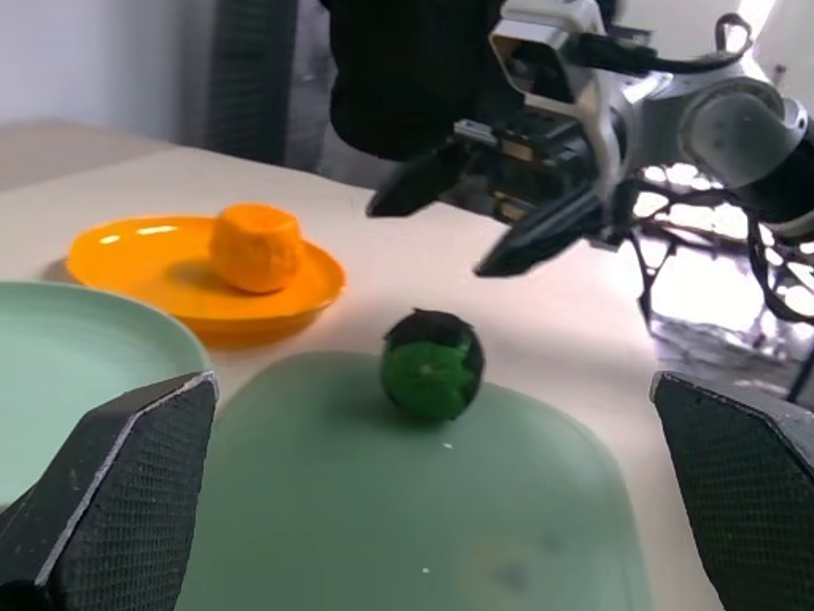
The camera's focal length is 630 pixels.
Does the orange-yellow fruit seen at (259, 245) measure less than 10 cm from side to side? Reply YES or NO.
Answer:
YES
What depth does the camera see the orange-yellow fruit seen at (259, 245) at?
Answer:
~0.431 m
